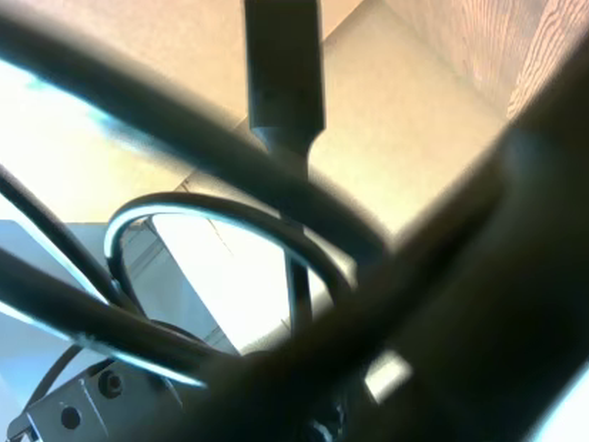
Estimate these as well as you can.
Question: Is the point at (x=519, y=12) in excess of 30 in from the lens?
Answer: No

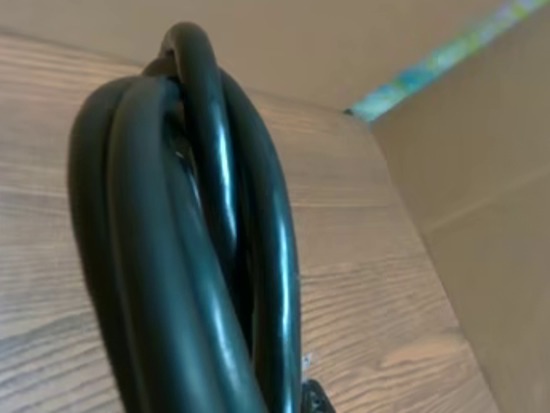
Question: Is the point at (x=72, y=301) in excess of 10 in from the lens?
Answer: Yes

